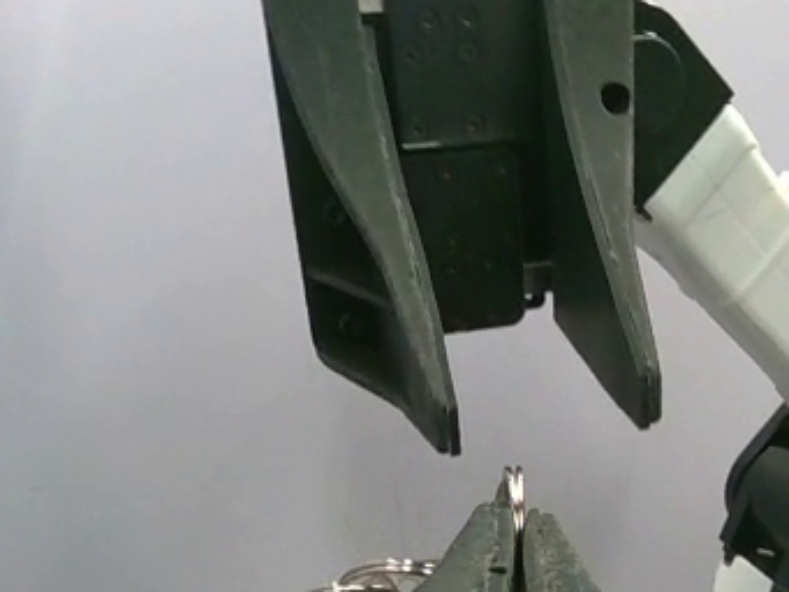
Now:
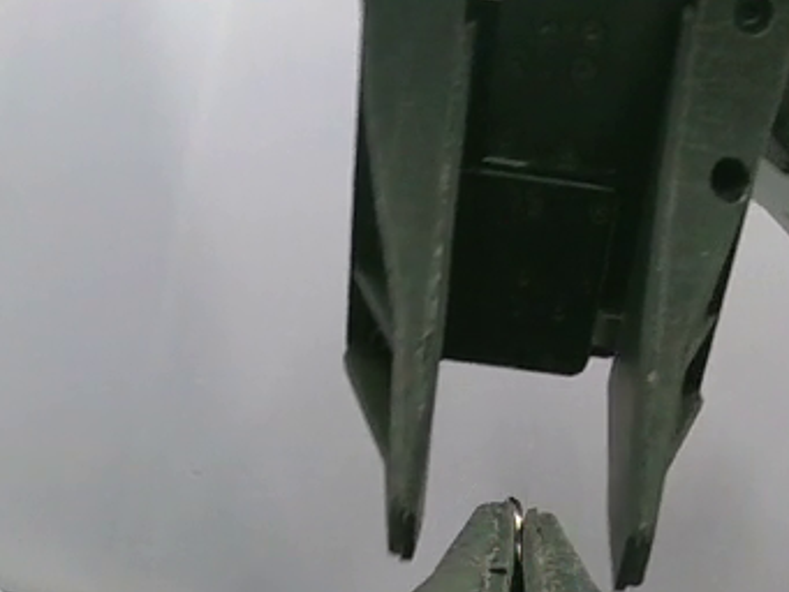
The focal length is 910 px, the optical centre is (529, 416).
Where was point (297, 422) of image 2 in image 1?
[149, 434]
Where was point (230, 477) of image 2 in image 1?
[73, 495]
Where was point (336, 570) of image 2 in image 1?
[195, 590]
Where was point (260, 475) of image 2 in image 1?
[108, 492]
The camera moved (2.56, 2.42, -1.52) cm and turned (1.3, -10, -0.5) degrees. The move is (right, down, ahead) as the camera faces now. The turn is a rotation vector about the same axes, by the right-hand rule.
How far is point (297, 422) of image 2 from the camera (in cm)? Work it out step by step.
Match in image 1: (149, 434)
Lens distortion: small
Without the rotation = (149, 434) rotated by (-1.3, 10, 0.5) degrees = (324, 451)
Shift in y = 451 - 422 = 29 px
Pixels from centre = 451 - 416 = 35 px
Depth = (focal length * move down - pixels from centre * move ahead) / shift = (910 * 2.42 - 35 * (-1.52)) / 29 = (2202.2 - (-53.2)) / 29 = 2255.4 / 29 = 77.8 cm
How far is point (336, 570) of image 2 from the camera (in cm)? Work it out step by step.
Match in image 1: (195, 590)
Lens distortion: small
Without the rotation = (195, 590) rotated by (-1.3, 10, 0.5) degrees = (363, 601)
Shift in y = 601 - 570 = 31 px
Pixels from centre = 601 - 416 = 185 px
Depth = (focal length * move down - pixels from centre * move ahead) / shift = (910 * 2.42 - 185 * (-1.52)) / 31 = (2202.2 - (-281.2)) / 31 = 2483.4 / 31 = 80.1 cm
